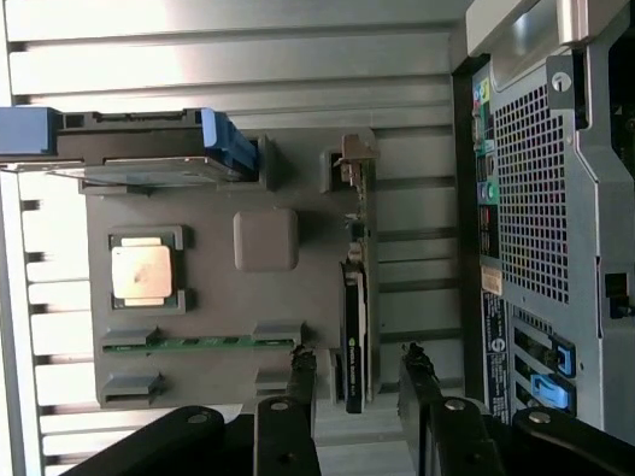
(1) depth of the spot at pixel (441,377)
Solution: 37.1cm
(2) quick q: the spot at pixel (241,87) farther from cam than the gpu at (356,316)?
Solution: yes
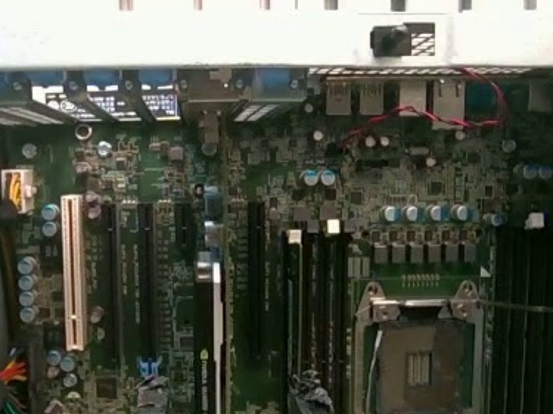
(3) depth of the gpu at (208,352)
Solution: 26.1cm
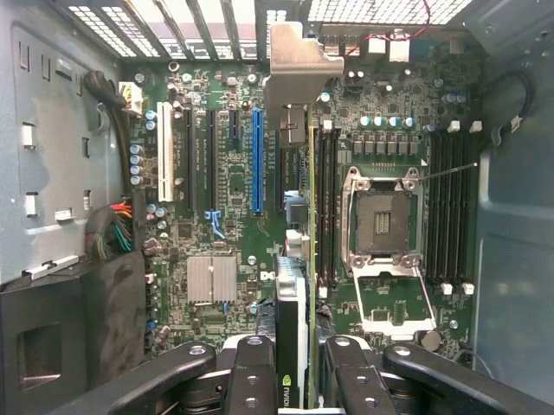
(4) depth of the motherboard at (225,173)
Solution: 31.1cm
